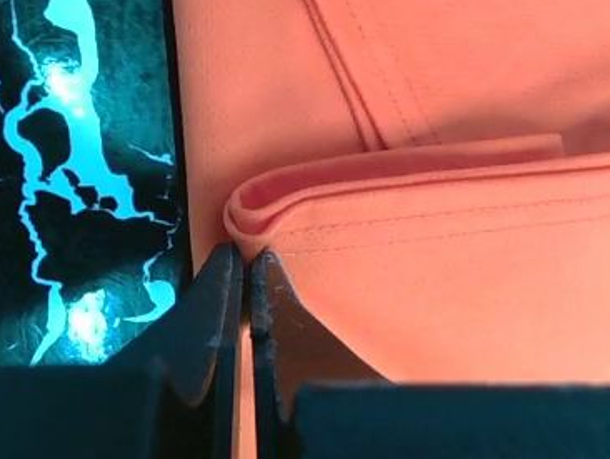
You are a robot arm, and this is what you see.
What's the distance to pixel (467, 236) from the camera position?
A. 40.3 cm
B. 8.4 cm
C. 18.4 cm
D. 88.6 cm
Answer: C. 18.4 cm
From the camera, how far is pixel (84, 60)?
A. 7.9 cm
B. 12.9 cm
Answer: B. 12.9 cm
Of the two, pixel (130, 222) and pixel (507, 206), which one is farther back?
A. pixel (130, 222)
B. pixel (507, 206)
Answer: B. pixel (507, 206)
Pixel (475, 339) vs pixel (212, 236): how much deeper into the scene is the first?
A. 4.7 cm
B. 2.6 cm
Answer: A. 4.7 cm
